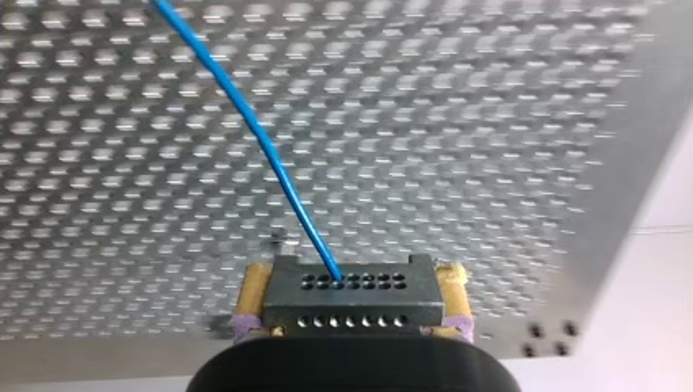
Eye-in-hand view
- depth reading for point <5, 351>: 16.3 inches
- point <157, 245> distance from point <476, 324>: 10.4 inches
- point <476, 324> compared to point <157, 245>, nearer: Point <157, 245>
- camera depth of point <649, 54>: 10.6 inches
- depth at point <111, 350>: 16.5 inches
